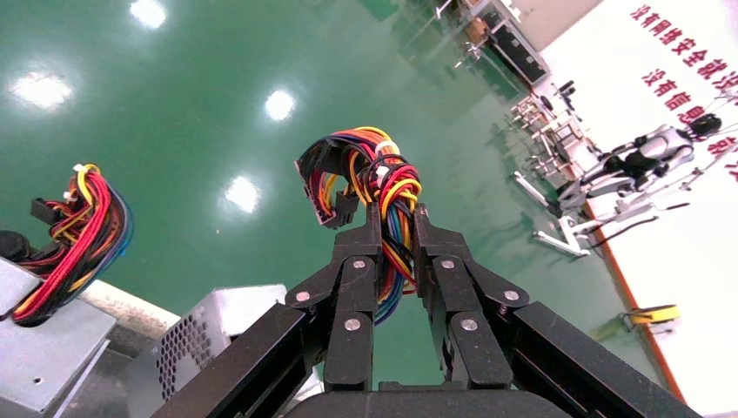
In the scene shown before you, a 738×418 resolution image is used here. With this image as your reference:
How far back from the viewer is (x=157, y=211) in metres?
1.272

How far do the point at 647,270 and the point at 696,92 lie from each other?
8.055 ft

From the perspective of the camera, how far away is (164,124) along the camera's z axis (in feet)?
4.794

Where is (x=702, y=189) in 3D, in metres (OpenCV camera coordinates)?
(4.008, -0.288, 4.546)

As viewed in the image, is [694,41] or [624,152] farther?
[694,41]

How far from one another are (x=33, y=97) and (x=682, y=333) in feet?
18.705

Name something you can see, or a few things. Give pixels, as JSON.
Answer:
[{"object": "box", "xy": [209, 334]}]

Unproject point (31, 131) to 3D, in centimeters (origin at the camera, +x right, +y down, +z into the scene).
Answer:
(-102.8, -24.9, 113.8)

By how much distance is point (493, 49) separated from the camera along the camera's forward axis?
6223 millimetres

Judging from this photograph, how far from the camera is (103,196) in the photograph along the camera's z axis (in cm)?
29.8

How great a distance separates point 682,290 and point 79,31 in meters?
5.741

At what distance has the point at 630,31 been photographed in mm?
5868

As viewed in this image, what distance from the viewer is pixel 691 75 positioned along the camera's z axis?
5041 millimetres

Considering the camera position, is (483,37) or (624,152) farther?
(483,37)

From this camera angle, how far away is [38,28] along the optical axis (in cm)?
131.6

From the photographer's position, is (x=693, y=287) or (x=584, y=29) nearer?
(x=693, y=287)

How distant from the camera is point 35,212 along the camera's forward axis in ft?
1.035

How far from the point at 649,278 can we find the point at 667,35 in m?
3.581
